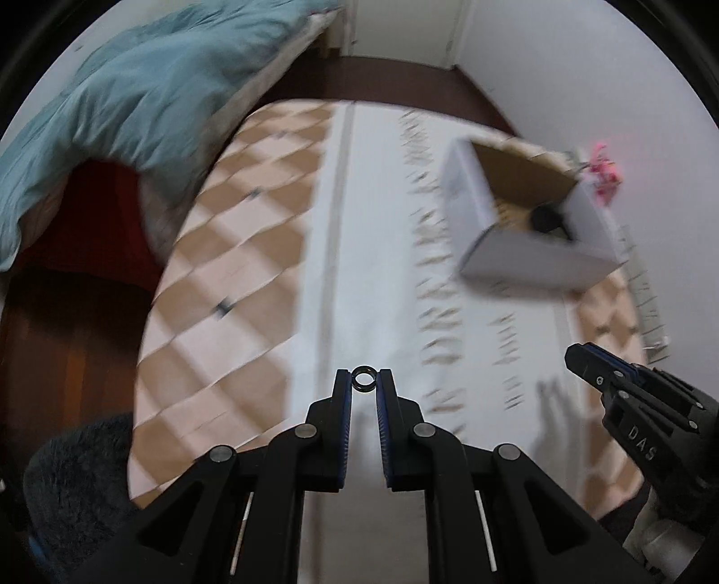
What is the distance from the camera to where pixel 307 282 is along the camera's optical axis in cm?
21.0

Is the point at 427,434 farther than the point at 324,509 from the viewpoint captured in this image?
No

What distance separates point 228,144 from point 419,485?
0.531 metres

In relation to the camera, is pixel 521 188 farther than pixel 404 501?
Yes

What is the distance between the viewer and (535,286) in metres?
0.233

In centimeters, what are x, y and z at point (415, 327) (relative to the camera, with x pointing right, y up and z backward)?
(4.1, -1.6, -20.4)

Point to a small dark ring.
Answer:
(363, 377)

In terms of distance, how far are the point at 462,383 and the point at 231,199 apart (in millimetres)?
266

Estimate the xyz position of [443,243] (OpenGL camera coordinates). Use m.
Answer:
(0.075, 0.057, -0.239)

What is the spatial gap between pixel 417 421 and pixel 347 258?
163 millimetres

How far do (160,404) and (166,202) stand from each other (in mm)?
263

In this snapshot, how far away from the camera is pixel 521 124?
1026mm

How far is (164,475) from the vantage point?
136 mm

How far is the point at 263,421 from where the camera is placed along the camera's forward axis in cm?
16.6

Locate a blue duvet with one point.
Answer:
[125, 98]

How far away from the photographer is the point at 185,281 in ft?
0.655

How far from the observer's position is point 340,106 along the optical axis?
33.1 centimetres

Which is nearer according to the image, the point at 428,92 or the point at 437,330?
the point at 437,330

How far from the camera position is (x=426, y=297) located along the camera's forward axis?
215 mm

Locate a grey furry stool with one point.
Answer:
(77, 484)
